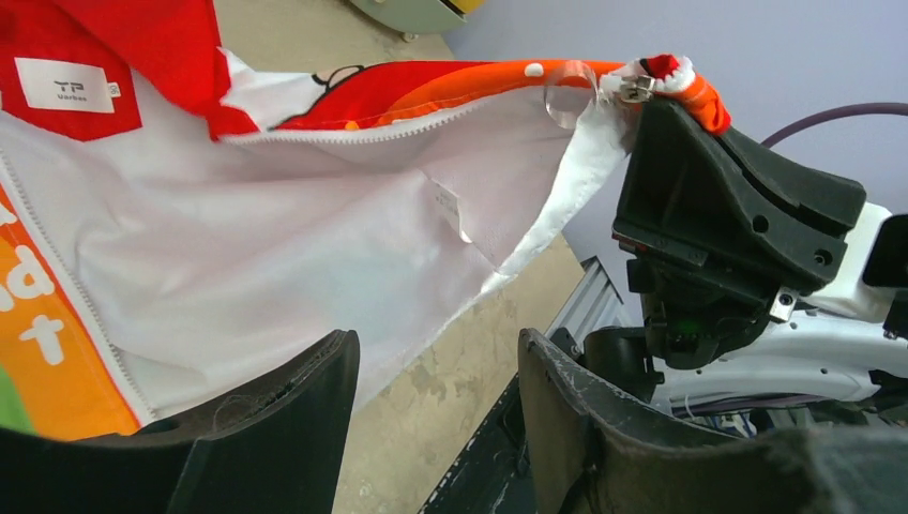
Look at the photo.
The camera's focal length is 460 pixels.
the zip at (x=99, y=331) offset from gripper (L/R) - left 21.7 cm
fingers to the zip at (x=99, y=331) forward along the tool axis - 7.7 cm
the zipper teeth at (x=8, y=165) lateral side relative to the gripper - left
